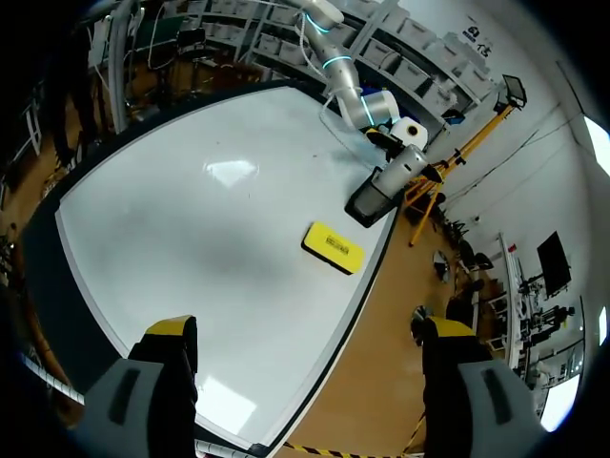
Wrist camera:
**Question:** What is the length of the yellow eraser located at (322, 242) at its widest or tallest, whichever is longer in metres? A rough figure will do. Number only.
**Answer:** 0.11

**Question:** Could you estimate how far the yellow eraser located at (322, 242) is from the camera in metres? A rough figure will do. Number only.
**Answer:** 0.33

